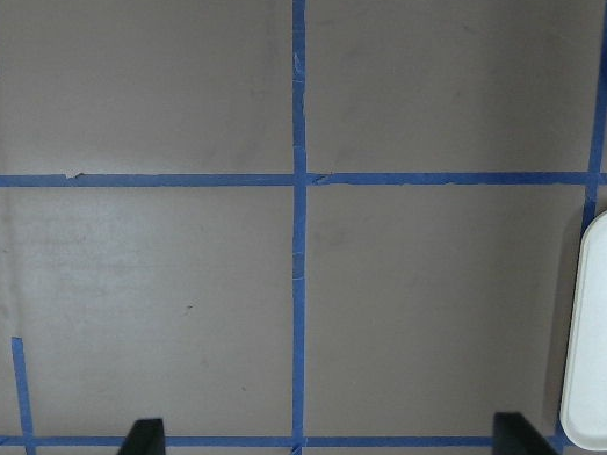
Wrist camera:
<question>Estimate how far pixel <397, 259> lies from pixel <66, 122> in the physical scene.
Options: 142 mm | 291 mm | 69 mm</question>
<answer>291 mm</answer>
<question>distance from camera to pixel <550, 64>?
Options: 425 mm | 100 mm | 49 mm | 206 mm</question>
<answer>425 mm</answer>
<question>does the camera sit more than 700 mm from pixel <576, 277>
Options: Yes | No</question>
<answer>No</answer>
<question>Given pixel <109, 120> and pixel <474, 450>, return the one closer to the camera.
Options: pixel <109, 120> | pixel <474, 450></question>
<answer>pixel <109, 120></answer>
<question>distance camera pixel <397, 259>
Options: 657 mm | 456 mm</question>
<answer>456 mm</answer>
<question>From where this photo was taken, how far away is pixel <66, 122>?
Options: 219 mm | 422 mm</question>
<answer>422 mm</answer>
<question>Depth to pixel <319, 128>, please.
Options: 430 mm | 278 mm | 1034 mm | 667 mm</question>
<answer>430 mm</answer>
